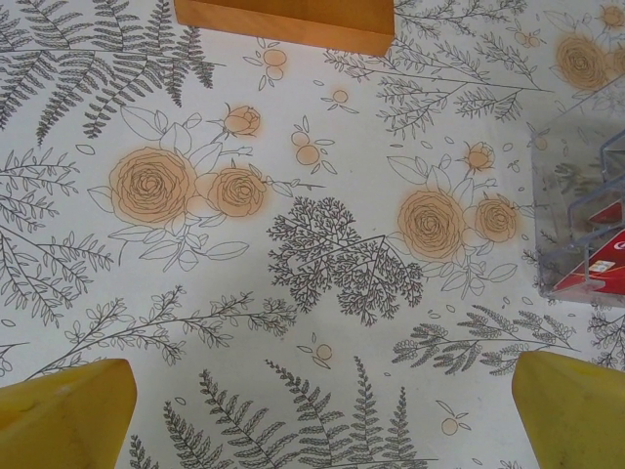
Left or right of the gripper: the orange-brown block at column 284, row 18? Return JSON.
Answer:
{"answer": "left"}
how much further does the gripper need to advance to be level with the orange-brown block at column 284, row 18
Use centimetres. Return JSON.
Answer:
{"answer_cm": 16.4}
